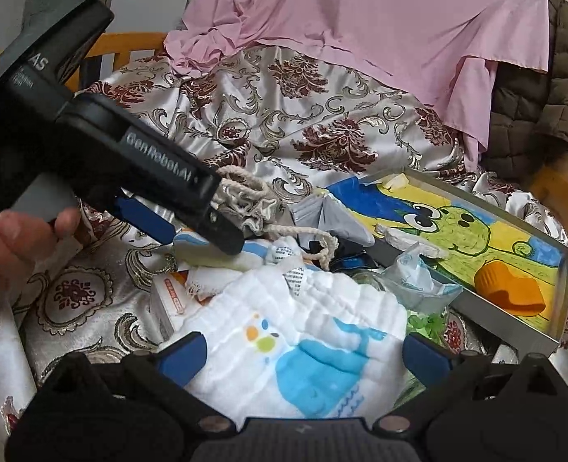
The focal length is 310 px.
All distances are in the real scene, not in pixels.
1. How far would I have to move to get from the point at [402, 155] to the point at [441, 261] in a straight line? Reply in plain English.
The distance from the point at [402, 155] to the point at [441, 261] is 330 mm.
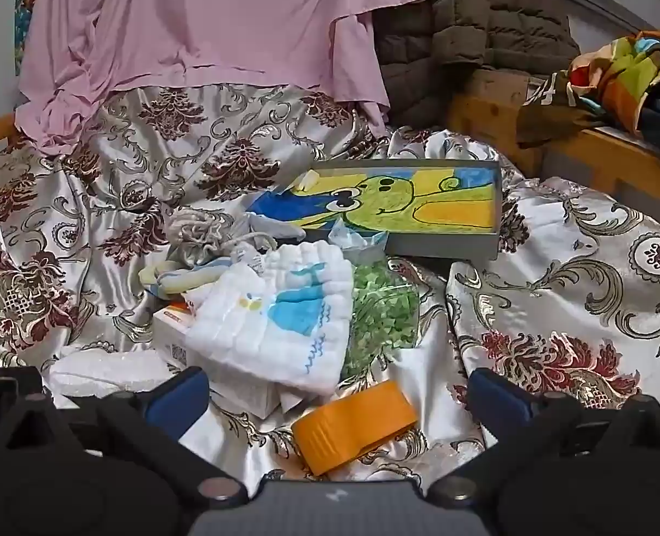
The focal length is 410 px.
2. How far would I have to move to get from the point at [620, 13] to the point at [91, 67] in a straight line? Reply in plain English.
The distance from the point at [620, 13] to the point at [91, 67] is 2248 mm.
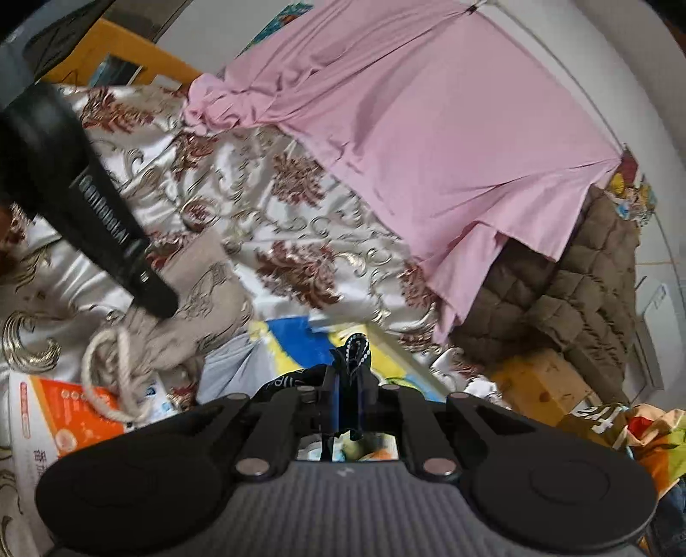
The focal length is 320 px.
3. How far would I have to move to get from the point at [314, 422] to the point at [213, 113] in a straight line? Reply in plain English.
The distance from the point at [314, 422] to the point at [213, 113] is 827 mm.
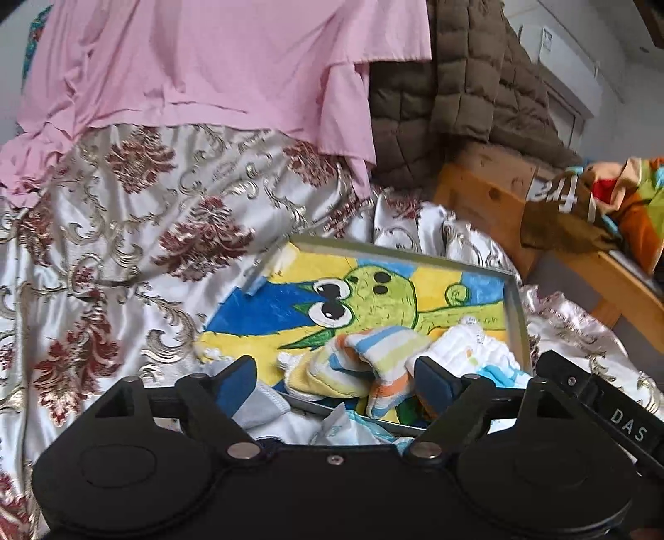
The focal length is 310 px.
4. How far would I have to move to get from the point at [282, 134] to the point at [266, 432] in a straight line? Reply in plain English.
The distance from the point at [282, 134] to the point at [266, 432] is 622 mm.
